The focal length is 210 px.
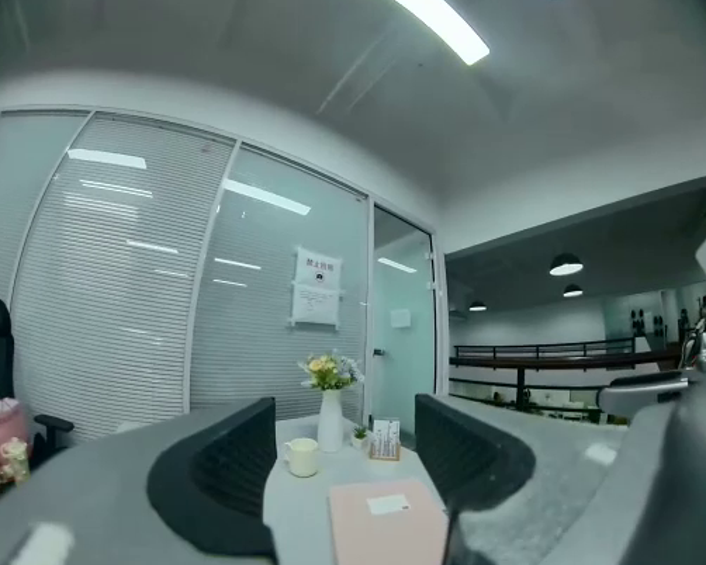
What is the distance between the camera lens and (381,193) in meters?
1.83

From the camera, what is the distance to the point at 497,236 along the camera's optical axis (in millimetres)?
1781

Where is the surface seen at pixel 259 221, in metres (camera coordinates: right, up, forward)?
(-0.542, 0.362, 1.154)

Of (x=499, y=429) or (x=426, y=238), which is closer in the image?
(x=499, y=429)

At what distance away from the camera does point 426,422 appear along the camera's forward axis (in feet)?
0.26

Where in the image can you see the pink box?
[384,543]

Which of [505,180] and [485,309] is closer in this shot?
[505,180]

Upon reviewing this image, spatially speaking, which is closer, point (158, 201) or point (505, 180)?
point (158, 201)

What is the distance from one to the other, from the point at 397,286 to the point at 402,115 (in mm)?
1916

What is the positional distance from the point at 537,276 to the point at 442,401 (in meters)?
6.05

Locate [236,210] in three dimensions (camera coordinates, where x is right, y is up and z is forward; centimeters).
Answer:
(-65.5, 42.0, 108.5)

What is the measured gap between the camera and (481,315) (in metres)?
5.52

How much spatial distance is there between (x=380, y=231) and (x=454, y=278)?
154.60 inches

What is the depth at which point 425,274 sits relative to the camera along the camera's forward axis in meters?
2.17

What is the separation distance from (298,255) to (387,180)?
1230 mm

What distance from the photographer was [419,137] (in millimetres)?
2306

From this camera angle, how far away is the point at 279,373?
1065 mm

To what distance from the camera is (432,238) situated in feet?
7.22
